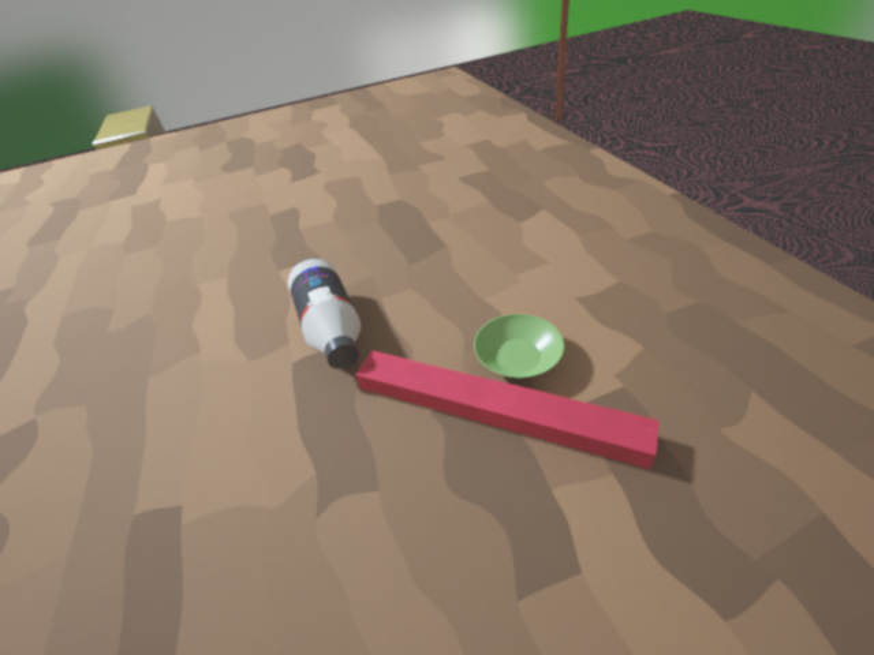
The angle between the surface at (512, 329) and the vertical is 53 deg.
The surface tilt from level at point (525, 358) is 0 deg.
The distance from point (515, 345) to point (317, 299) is 0.196 m.
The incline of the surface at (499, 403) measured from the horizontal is 0 deg.
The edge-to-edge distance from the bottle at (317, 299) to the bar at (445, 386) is 0.007 m.
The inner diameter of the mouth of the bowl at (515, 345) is 0.079 m.
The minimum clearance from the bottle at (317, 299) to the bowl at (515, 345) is 0.107 m.
